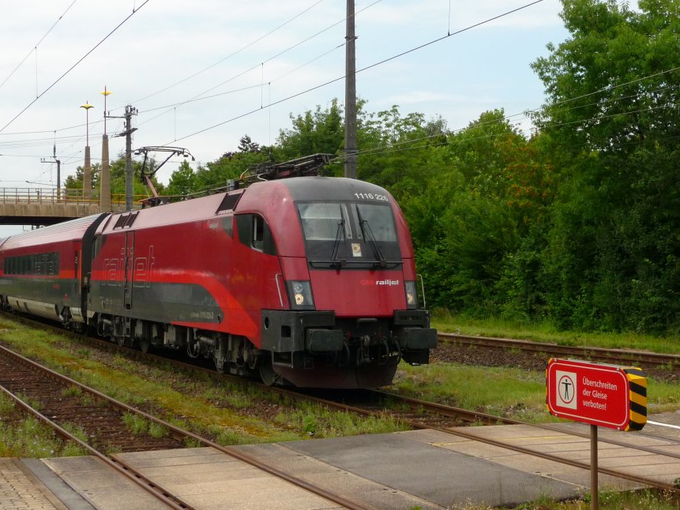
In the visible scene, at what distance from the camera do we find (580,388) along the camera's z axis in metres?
7.47

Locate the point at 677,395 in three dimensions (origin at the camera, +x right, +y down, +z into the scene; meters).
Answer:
(5.13, 2.14, 13.67)

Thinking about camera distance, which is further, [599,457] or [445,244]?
[445,244]

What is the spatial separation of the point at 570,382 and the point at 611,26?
21.3 metres

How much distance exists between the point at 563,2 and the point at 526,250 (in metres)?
7.89

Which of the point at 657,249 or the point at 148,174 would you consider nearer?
the point at 657,249

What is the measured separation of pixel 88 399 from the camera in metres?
14.9

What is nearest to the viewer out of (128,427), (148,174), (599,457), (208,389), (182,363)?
(599,457)

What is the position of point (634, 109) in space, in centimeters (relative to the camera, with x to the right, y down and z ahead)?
(805, -398, 2441)

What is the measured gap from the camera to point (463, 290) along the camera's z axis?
3228 cm

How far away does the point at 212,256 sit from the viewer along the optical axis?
15576 millimetres

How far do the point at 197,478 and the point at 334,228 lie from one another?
5.80 metres

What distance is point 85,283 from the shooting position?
25125 mm

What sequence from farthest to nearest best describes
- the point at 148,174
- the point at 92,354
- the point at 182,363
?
the point at 148,174 → the point at 92,354 → the point at 182,363

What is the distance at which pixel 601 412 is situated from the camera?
23.7 feet

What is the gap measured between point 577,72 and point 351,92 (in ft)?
27.5

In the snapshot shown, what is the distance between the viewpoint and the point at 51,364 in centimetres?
2042

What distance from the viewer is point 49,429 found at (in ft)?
38.7

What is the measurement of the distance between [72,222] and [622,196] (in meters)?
17.0

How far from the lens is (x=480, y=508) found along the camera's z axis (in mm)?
7282

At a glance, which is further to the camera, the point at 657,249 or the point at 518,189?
the point at 518,189

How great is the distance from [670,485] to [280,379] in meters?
7.59

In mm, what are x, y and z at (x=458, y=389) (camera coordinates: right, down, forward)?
(1930, 2193, 14627)
